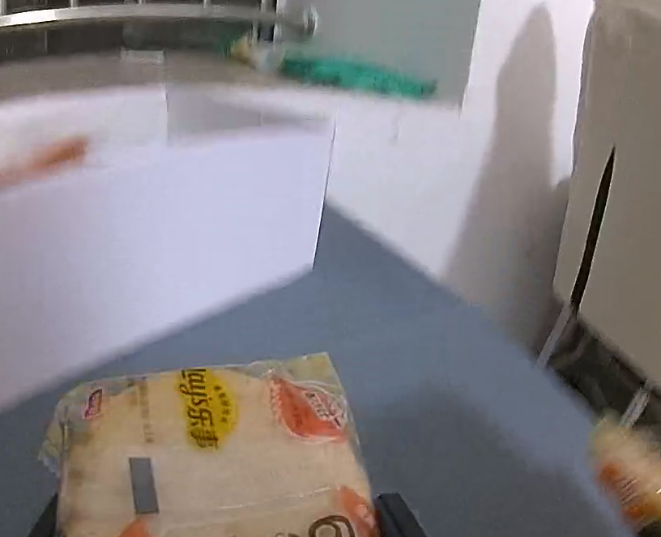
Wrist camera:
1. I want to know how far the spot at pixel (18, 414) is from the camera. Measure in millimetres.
Roughly 216 millimetres from the viewpoint.
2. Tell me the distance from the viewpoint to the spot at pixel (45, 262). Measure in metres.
Approximately 0.214 metres.
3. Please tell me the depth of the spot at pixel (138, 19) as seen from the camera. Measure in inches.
It's about 31.5 inches away.
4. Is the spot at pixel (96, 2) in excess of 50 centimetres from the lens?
yes
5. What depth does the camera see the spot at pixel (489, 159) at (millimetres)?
870 millimetres.
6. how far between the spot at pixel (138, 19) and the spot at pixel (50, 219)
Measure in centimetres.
That's roughly 77.0 centimetres.
